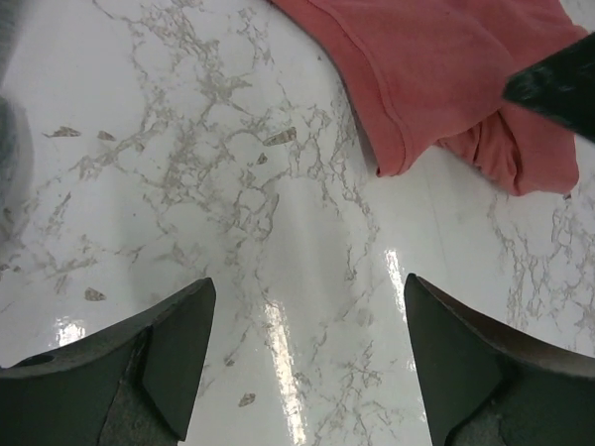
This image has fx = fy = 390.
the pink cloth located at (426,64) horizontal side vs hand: right
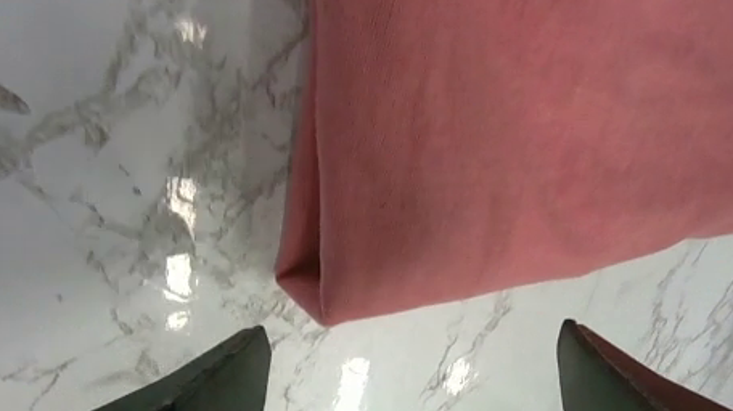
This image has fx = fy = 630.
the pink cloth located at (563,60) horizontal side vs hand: right
